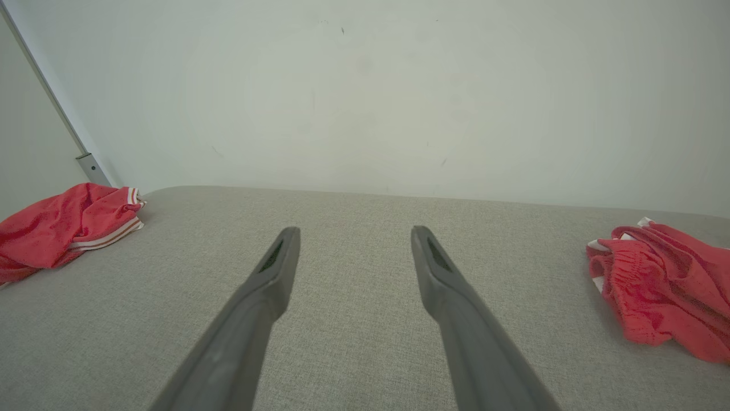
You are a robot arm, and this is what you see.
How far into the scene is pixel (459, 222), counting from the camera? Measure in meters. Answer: 0.352 m
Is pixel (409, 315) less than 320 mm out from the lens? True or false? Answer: true
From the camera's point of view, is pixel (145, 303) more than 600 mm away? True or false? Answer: false
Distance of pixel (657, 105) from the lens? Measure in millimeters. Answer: 396 mm
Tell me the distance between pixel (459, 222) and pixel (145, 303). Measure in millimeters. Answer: 364 mm
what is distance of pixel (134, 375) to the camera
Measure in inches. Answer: 8.8 in
